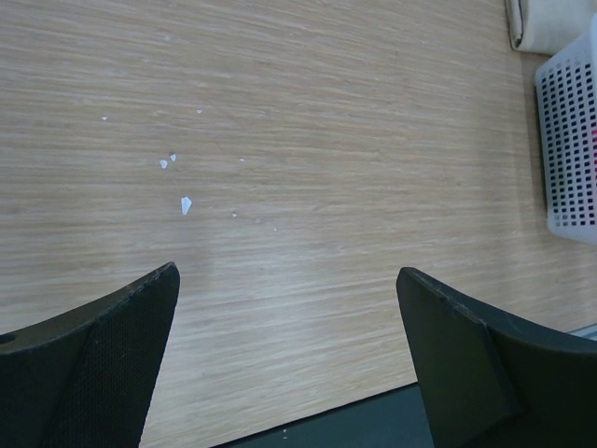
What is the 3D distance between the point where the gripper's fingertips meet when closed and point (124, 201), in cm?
22.2

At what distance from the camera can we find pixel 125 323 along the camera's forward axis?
0.326ft

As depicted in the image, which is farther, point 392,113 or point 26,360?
point 392,113

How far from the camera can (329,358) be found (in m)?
0.395

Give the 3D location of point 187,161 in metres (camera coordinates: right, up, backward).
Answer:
(-0.103, 0.059, -0.338)

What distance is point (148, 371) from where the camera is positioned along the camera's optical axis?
0.116 metres

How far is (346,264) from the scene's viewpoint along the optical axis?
1.350 ft

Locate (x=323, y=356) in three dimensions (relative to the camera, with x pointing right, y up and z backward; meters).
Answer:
(0.026, -0.139, -0.392)

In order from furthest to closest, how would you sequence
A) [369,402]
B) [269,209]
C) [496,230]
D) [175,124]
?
1. [496,230]
2. [369,402]
3. [269,209]
4. [175,124]

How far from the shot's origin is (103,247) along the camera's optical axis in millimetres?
303

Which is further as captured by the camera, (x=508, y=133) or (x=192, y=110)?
(x=508, y=133)

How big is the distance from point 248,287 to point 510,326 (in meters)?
0.294

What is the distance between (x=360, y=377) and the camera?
412 millimetres

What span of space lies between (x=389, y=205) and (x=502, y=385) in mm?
378

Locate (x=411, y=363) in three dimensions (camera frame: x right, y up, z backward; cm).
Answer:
(13.8, -16.9, -44.7)

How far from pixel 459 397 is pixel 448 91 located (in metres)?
0.496

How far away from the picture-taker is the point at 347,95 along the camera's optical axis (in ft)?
1.394

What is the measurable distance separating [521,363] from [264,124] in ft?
1.119

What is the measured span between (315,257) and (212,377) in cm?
15.6

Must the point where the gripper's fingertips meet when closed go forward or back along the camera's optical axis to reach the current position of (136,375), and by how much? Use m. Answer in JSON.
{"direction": "back", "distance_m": 0.042}

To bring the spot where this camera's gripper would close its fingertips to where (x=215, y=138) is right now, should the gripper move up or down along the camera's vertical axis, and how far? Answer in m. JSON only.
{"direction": "up", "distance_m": 0.102}

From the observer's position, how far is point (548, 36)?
0.578 meters

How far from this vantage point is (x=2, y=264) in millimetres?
271

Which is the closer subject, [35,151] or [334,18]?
[35,151]

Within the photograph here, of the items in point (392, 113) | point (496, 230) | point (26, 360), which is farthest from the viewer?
point (496, 230)

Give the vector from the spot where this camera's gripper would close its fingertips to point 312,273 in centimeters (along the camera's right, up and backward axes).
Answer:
(1.8, -3.2, -24.2)

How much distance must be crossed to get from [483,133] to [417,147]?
0.451ft
